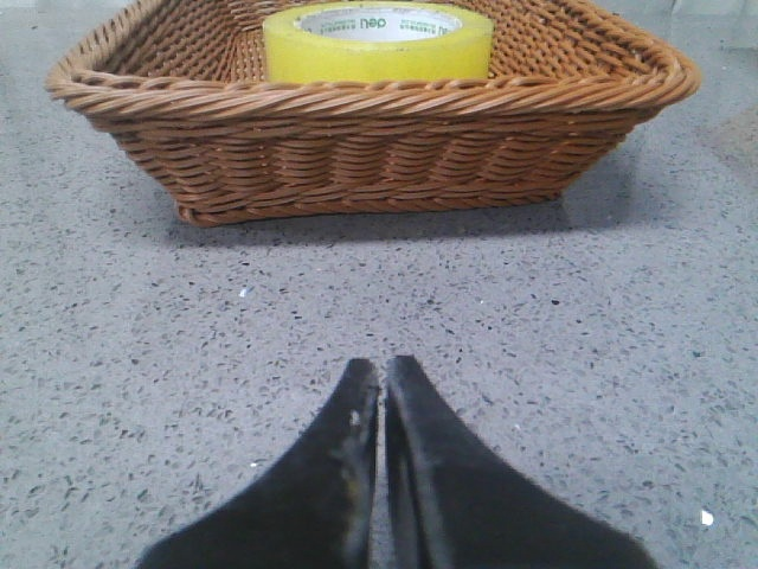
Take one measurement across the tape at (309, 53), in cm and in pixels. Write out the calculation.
Real span ≈ 10.4 cm
Edges: (264, 43), (491, 39)
Span in pixels = √((491 - 264)² + (43 - 39)²) = 227 px
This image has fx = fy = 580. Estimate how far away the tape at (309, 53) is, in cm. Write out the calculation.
Depth = focal length × real span / span in pixels = 580 × 10.4 / 227 = 26.6 cm
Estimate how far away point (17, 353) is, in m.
0.189
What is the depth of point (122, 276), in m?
0.224
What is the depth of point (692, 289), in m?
0.221
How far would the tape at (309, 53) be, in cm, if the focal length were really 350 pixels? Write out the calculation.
Depth = focal length × real span / span in pixels = 350 × 10.4 / 227 = 16.0 cm
